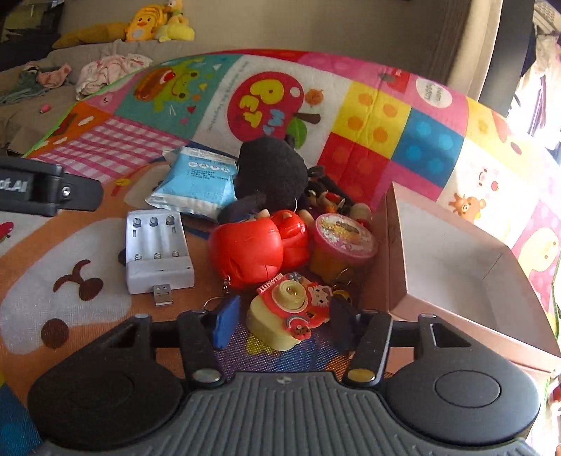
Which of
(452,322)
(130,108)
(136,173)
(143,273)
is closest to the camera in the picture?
(452,322)

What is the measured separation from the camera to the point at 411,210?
28.6 cm

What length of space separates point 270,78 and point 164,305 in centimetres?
36.9

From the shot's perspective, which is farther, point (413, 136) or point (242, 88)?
point (242, 88)

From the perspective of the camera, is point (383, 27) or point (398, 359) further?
point (383, 27)

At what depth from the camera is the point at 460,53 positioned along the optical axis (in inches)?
16.08

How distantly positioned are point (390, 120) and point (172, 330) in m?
0.39

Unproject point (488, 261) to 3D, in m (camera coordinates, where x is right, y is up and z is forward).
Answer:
(0.279, -0.034, 0.275)

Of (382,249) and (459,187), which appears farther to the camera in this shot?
(459,187)

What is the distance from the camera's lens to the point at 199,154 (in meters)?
0.25

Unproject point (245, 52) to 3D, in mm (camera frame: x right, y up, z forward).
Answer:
(-69, 340, 392)

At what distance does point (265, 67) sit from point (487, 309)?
0.48 metres

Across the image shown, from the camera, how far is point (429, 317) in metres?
0.08

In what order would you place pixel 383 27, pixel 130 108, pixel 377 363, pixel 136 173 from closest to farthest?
1. pixel 377 363
2. pixel 136 173
3. pixel 130 108
4. pixel 383 27

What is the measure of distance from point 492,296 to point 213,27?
147.0 cm

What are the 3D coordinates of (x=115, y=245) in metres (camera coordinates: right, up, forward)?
(-0.137, -0.007, 0.182)

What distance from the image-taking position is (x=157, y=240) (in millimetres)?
189

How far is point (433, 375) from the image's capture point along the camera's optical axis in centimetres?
5.1

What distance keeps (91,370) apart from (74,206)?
0.327ft

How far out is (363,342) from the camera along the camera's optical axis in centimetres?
7.3

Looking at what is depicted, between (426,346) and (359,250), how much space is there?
128mm

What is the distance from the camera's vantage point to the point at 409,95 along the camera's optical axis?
338mm

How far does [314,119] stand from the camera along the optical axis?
36.4 centimetres
